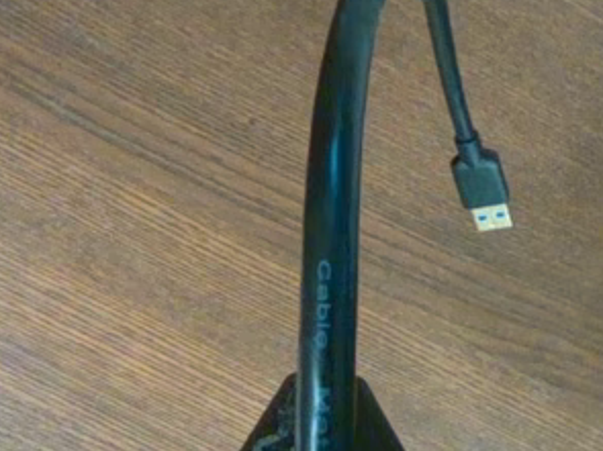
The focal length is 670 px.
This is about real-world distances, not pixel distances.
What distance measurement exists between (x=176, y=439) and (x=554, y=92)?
23.3 cm

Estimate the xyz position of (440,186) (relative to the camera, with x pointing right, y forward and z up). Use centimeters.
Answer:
(6.4, 30.2, 1.8)

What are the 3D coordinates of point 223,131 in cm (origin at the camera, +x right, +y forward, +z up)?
(-3.4, 29.3, 4.2)

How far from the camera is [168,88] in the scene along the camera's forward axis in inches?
11.49

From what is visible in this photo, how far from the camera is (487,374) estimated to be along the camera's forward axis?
0.981 feet

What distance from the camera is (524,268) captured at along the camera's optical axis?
0.30 meters

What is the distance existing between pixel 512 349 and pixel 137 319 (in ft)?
0.54

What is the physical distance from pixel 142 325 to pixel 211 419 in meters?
0.05

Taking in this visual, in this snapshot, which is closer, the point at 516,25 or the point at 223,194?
the point at 223,194

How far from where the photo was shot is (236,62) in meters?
0.30

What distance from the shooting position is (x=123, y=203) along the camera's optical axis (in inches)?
11.28

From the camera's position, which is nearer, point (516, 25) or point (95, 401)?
point (95, 401)

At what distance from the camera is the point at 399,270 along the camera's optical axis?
0.30 meters

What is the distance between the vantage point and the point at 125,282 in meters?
0.28

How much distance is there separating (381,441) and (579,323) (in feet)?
0.86

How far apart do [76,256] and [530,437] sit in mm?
214

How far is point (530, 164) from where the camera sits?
1.010 feet

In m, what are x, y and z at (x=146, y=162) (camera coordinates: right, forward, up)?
(-0.066, 0.289, 0.028)

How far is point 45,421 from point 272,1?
20.3 centimetres

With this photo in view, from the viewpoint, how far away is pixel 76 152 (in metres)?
0.29
